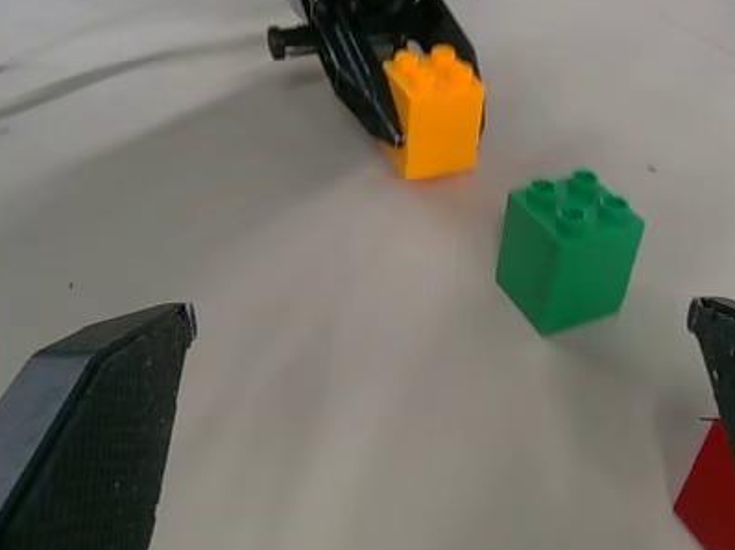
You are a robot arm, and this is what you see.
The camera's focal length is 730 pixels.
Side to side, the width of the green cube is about 4.3cm.
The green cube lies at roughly 21.7cm from the camera.
